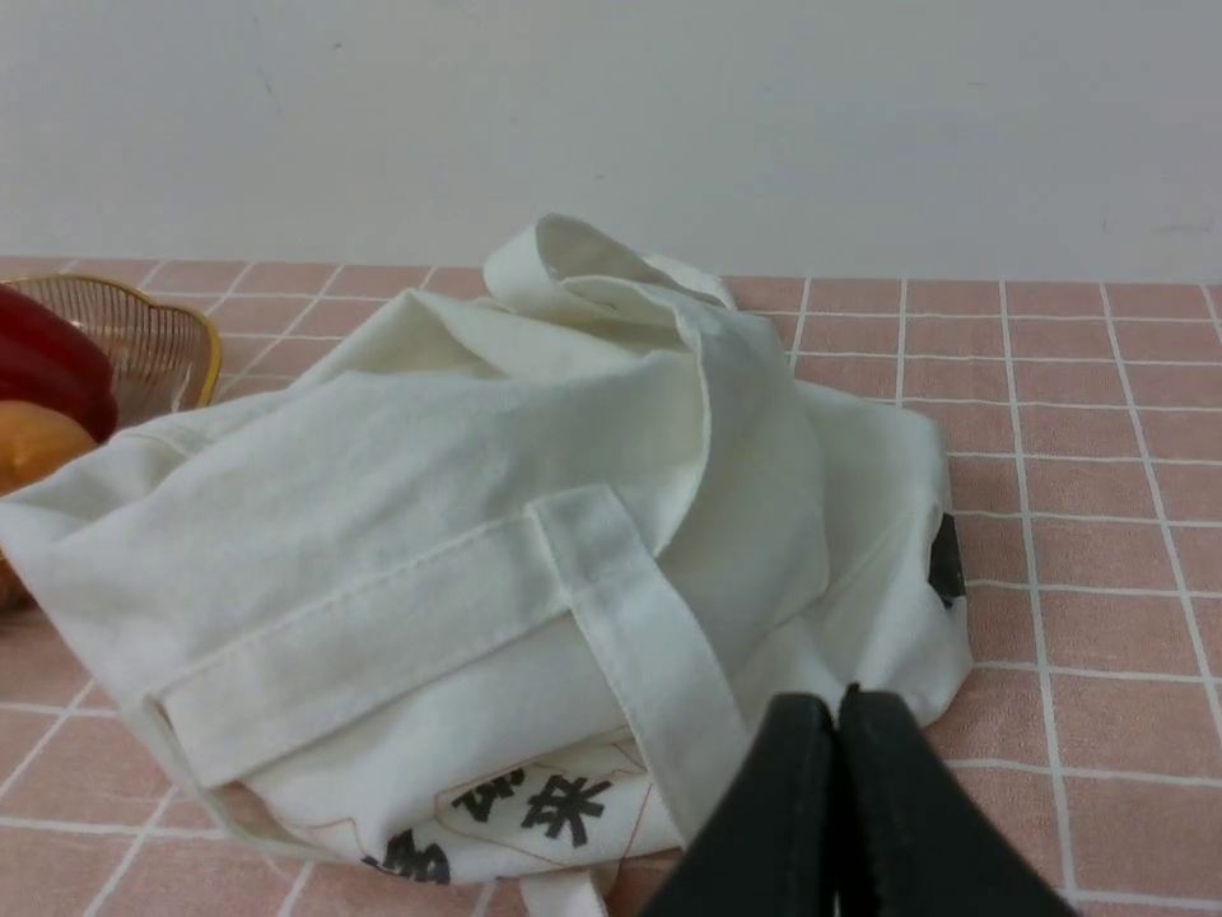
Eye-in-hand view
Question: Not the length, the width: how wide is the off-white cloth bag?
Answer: About 22.6 centimeters

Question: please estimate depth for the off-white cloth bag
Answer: About 25.2 centimeters

